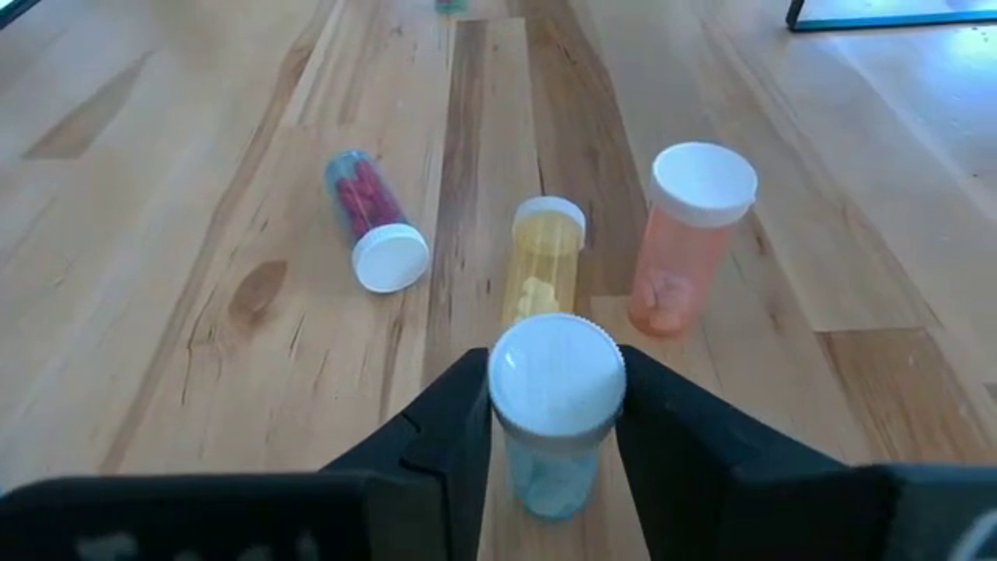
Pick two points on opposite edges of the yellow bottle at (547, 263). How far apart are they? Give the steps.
Real size ~ 2.5 cm
Opposite edges: (509, 258), (577, 267)
Apparent size = sqrt((577 - 509)**2 + (267 - 258)**2) = 69 px
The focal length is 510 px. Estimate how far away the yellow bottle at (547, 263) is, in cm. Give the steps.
Depth = focal length * real size / apparent size = 510 * 2.5 / 69 = 18.5 cm
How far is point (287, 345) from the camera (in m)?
0.173
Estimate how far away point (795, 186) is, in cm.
21.6
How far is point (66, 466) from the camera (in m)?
0.149
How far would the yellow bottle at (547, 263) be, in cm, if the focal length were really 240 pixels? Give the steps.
Depth = focal length * real size / apparent size = 240 * 2.5 / 69 = 8.7 cm
